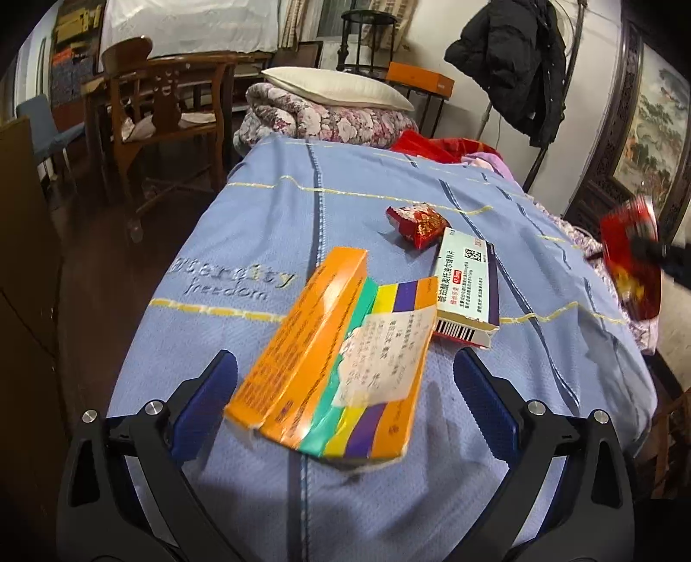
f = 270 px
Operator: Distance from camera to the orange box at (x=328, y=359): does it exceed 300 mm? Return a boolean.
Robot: false
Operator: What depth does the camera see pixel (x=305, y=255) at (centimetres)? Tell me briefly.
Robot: Looking through the camera, pixel (x=305, y=255) is about 18.3 cm away.
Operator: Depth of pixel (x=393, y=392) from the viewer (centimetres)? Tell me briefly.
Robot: In this image, the depth of pixel (x=393, y=392) is roughly 9.3 cm.
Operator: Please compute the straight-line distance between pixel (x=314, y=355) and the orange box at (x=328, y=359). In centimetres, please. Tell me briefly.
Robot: Going straight from pixel (x=314, y=355) to the orange box at (x=328, y=359) covers 0.8 cm.
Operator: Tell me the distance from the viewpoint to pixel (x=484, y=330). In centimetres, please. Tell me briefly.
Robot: Pixel (x=484, y=330) appears at a camera distance of 12.9 cm.
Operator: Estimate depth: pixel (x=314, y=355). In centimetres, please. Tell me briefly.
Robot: The camera is separated from pixel (x=314, y=355) by 10.9 cm.
